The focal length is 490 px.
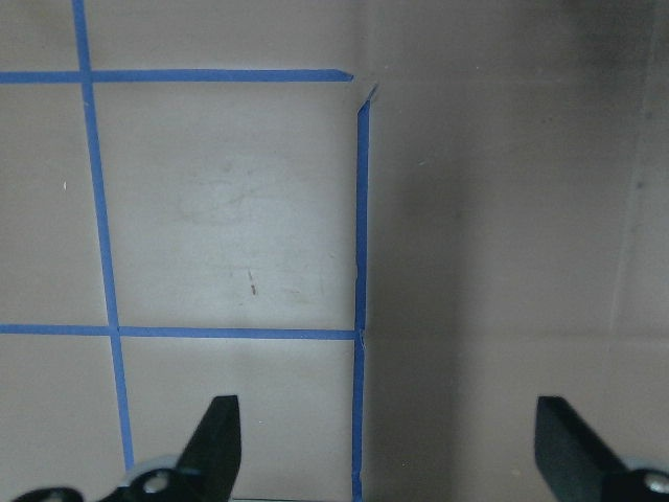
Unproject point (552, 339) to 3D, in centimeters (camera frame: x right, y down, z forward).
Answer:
(19.8, 8.5, 46.3)

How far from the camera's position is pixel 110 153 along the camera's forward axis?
0.43 meters

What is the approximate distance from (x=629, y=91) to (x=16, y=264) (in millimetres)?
569

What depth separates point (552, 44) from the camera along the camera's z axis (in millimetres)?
401

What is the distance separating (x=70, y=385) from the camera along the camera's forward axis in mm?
489

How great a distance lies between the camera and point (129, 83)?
41.5cm

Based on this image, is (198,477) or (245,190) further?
(245,190)

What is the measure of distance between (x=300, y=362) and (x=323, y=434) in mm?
83

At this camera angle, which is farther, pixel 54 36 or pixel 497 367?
pixel 497 367

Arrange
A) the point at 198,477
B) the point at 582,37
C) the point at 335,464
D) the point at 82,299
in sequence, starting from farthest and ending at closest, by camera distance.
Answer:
the point at 335,464, the point at 82,299, the point at 582,37, the point at 198,477

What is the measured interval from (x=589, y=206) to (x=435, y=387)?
0.22 meters

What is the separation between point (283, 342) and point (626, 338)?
0.33m

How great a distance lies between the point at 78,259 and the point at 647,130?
1.705 feet

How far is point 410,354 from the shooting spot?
1.540ft

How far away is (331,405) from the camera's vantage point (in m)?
0.49

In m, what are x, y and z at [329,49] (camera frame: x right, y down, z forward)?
(-0.011, -0.166, 0.406)

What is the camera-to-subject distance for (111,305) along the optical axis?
467 mm

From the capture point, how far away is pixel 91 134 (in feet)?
1.40

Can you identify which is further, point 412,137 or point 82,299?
point 82,299

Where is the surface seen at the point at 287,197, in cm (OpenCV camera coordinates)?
(-4.9, -4.7, 43.7)

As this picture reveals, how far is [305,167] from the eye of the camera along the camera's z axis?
0.43m

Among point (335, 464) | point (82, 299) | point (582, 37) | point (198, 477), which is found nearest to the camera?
point (198, 477)

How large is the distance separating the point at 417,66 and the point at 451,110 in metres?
0.05
